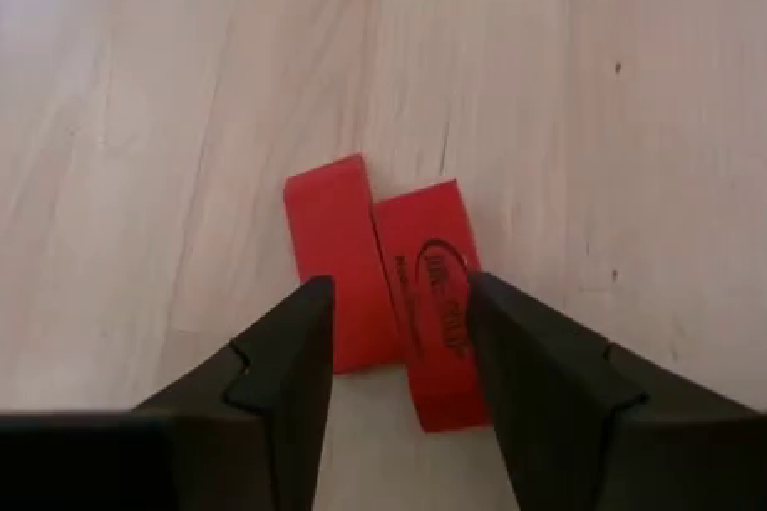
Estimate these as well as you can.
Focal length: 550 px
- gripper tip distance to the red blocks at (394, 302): 0.6 cm
